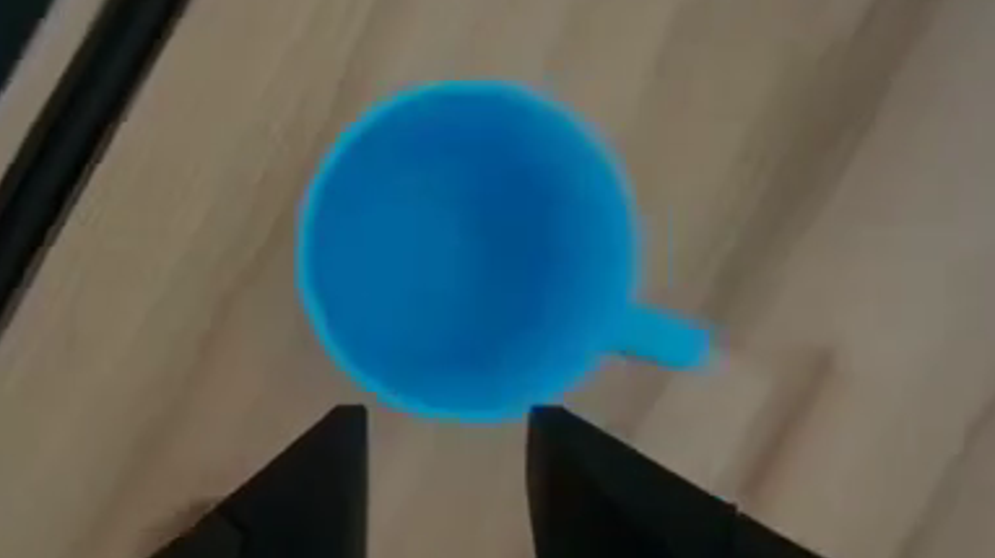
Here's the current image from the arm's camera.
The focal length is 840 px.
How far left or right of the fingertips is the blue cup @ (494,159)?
0.8in to the right
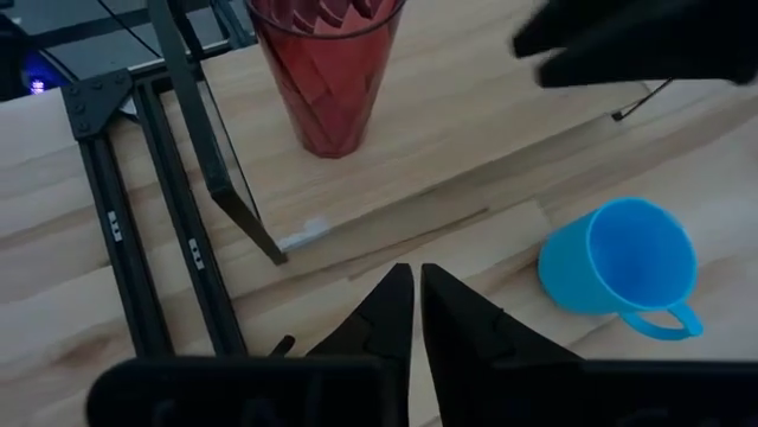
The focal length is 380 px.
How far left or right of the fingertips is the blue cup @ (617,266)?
8.1in to the right
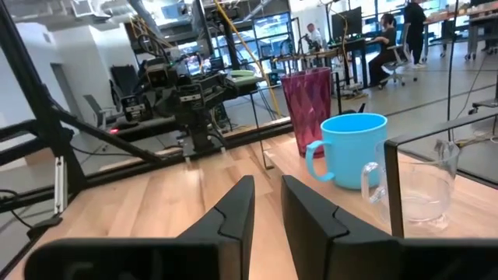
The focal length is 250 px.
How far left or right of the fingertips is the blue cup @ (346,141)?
4.6in to the right
